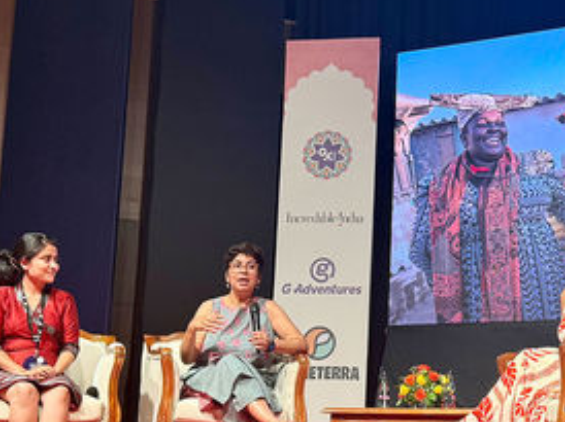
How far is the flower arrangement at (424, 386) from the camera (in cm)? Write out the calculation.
Edges: (396, 387), (454, 387)
Actual size ~ 32.0 cm
Size in pixels = 454 - 396 = 58 px
Focal length ~ 1110 px
Distance from the camera = focal length * actual size / size in pixels = 1110 * 32.0 / 58 = 612.4 cm
